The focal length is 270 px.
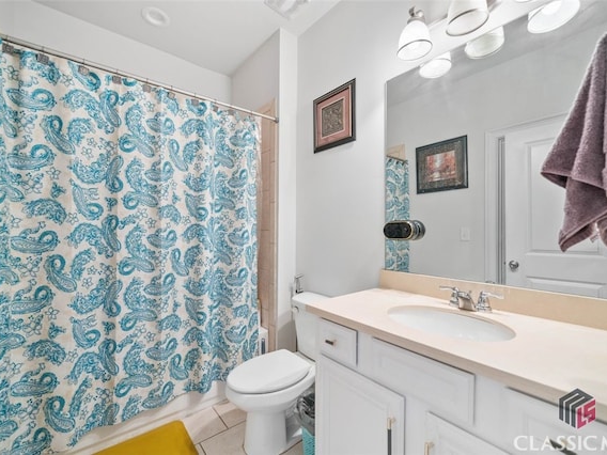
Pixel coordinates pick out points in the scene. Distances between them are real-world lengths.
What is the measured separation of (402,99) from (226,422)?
2.04 meters

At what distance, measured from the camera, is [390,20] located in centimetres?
135

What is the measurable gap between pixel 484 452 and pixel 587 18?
1.30 meters

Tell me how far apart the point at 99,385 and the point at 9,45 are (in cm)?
162

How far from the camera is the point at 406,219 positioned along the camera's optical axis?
4.32 feet

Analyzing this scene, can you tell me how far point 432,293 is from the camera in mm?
1191

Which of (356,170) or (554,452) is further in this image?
(356,170)

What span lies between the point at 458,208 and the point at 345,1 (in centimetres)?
140

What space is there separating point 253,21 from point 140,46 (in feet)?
3.08

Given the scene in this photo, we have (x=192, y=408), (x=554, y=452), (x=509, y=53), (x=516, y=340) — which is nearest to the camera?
(x=554, y=452)

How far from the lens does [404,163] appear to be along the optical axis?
1.33 metres

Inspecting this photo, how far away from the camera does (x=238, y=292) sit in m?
1.72

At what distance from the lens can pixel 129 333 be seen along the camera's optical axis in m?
1.40

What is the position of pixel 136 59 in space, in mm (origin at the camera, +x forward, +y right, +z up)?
(2012, -1263, 1272)

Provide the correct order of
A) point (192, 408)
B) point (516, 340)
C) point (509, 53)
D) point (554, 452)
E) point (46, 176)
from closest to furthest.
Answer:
1. point (554, 452)
2. point (516, 340)
3. point (509, 53)
4. point (46, 176)
5. point (192, 408)

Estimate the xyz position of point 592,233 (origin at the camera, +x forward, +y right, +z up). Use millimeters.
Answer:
(532, 583, -12)

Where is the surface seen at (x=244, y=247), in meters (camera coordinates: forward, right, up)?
(1.74, -0.39, -0.13)

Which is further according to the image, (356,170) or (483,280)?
(356,170)

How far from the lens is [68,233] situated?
1.27m

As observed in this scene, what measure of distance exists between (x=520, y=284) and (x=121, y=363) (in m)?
1.85

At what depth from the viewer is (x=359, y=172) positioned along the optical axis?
1507mm

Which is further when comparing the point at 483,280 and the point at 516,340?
the point at 483,280

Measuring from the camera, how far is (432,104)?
1.24 m
